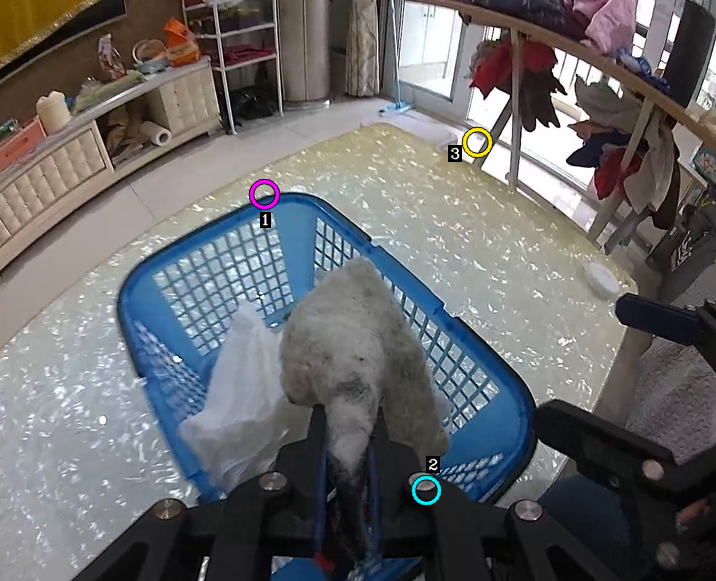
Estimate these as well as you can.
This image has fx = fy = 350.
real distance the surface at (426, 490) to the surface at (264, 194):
47.2 centimetres
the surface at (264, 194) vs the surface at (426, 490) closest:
The surface at (426, 490)
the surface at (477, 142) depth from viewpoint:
162.7 centimetres
